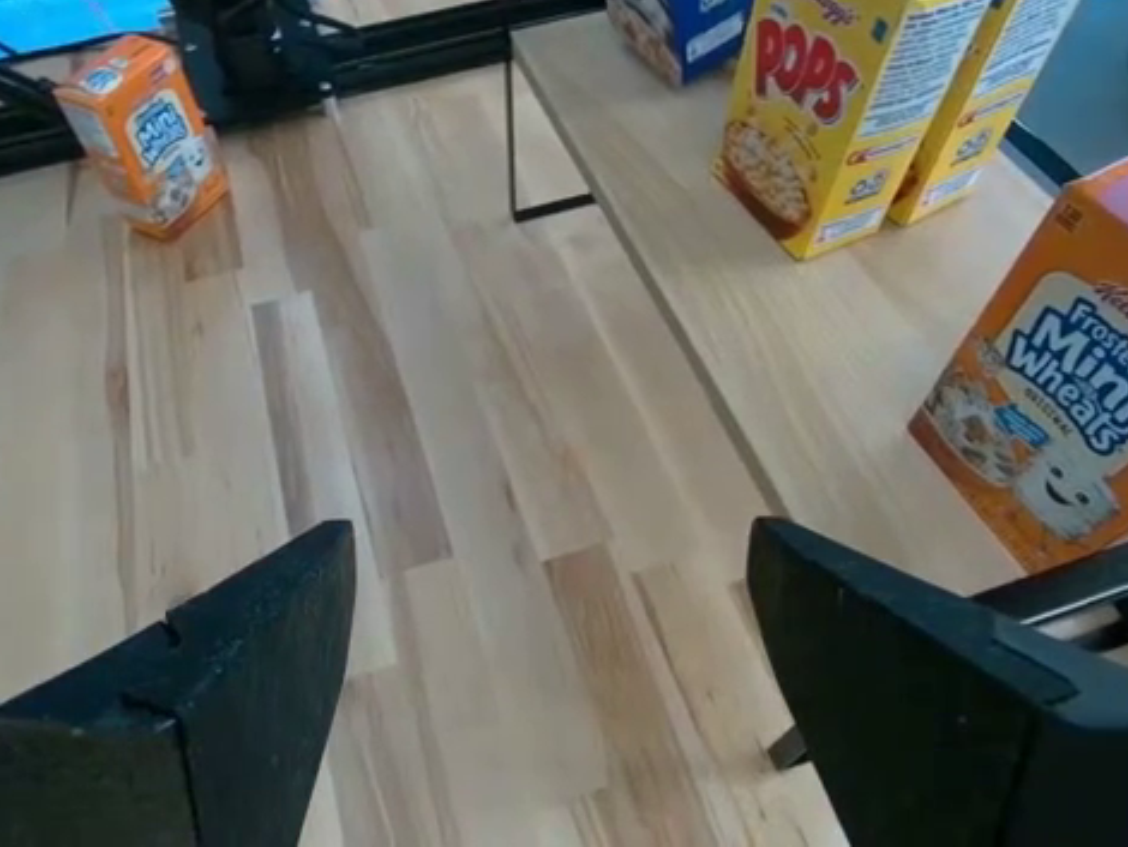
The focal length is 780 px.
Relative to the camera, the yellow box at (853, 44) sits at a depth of 27.7 centimetres.
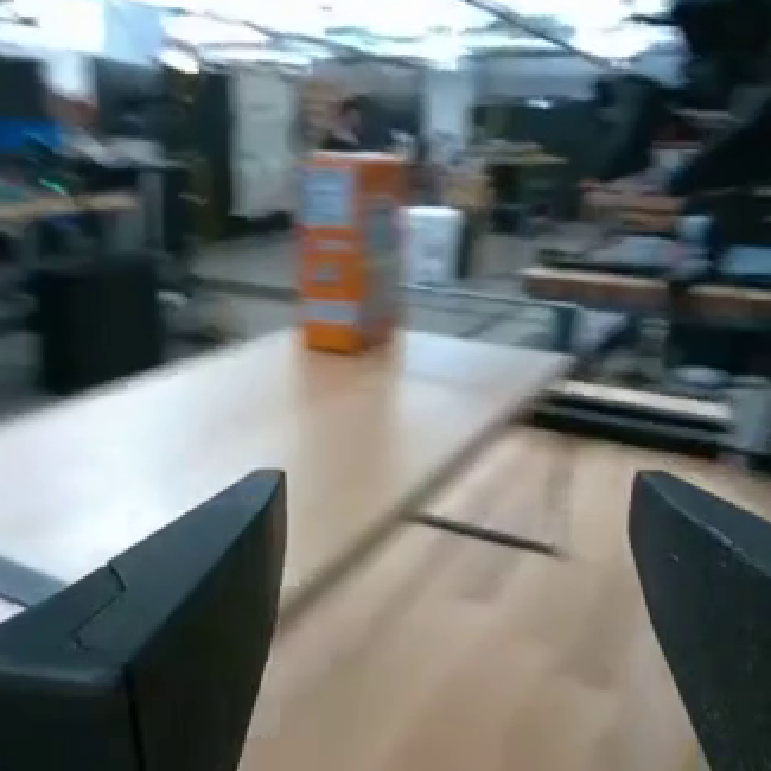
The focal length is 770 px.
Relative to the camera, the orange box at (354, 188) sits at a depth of 46.1 centimetres.
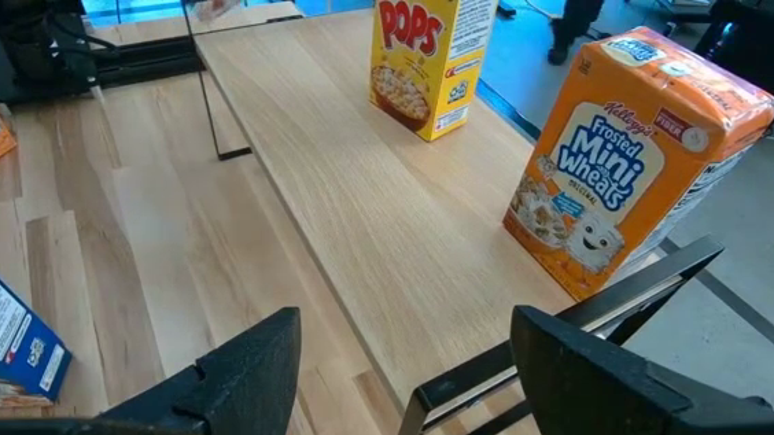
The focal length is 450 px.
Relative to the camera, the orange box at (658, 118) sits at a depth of 18.1 centimetres.
